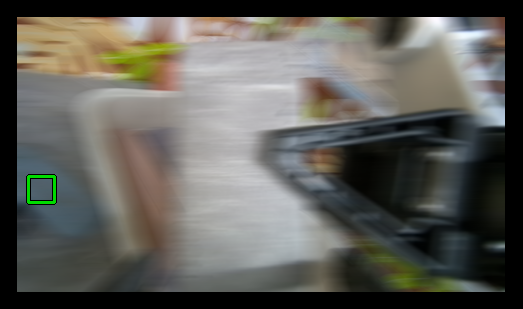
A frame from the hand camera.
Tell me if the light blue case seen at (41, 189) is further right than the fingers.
nope
